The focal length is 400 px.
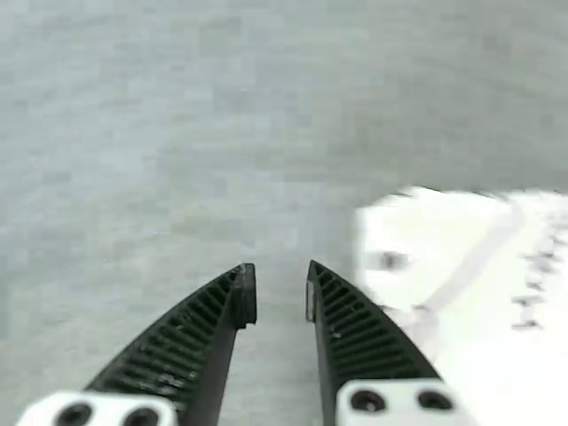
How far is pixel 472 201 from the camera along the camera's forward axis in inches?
7.55

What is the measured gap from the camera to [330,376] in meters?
0.083

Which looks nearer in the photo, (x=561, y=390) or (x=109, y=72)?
(x=109, y=72)

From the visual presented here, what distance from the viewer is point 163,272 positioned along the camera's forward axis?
19.4 centimetres

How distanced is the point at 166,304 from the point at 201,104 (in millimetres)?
97

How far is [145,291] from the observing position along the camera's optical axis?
0.195 metres

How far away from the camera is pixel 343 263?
0.198m

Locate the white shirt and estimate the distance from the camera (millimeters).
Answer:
(461,267), 198 millimeters

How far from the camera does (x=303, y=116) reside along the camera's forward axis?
18.1 centimetres

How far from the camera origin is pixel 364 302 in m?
0.106

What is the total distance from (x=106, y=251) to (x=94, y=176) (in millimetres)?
36

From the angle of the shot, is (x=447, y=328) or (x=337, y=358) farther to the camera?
(x=447, y=328)

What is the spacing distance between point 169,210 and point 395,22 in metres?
0.130

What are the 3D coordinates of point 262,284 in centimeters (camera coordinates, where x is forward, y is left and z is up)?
(19.8, 0.6, -3.7)

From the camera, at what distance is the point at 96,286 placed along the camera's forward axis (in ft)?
0.636

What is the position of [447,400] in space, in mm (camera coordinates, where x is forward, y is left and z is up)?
(74, -32, -35)

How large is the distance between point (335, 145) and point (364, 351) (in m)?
0.113
